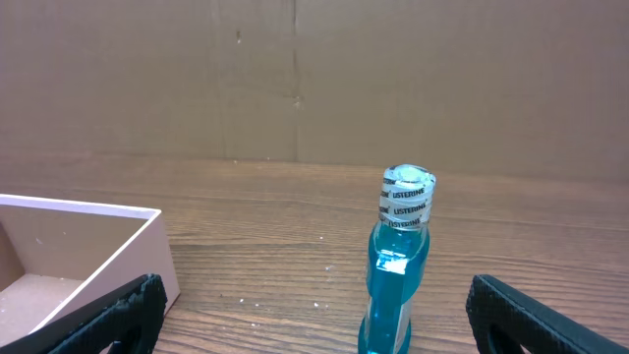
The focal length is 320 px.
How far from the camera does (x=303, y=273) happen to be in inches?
14.24

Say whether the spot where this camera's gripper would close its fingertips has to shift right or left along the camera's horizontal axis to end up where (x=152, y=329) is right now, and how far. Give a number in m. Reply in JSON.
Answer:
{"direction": "left", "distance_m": 0.045}

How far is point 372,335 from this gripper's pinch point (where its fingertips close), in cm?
15.3

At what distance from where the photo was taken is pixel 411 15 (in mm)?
503

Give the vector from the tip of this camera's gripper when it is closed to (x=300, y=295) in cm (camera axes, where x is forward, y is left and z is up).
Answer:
(23.9, 1.2, -9.1)

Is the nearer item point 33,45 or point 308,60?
point 308,60

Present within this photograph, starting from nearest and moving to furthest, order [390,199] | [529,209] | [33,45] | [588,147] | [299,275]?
[390,199] → [299,275] → [529,209] → [588,147] → [33,45]

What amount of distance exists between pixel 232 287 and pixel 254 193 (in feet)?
0.682

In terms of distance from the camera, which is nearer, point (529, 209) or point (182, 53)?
point (529, 209)

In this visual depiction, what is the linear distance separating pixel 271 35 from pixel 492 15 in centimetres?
35.3

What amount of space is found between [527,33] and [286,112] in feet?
1.351

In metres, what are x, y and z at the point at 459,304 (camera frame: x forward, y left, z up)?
(0.325, -0.152, -0.132)

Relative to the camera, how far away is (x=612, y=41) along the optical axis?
485 millimetres

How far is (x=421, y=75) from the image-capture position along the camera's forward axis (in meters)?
0.541

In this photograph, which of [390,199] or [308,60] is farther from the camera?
[308,60]

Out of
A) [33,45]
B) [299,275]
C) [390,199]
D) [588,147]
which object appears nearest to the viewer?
[390,199]

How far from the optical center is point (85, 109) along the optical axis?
644mm

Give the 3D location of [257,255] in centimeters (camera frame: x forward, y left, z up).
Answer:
(39.1, 6.6, -9.7)

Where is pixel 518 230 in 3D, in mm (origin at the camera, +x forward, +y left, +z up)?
(440, -288, -76)

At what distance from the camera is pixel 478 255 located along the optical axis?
0.392m

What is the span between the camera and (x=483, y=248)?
0.404 meters

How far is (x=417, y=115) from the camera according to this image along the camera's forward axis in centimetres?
57.2

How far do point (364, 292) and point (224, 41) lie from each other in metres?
0.467

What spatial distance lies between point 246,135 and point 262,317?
39.5 cm

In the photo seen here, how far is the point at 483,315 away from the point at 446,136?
546mm

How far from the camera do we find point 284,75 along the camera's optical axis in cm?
56.9

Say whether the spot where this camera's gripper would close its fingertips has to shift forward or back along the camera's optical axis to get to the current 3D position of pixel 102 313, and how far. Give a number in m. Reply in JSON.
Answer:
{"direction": "back", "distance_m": 0.025}
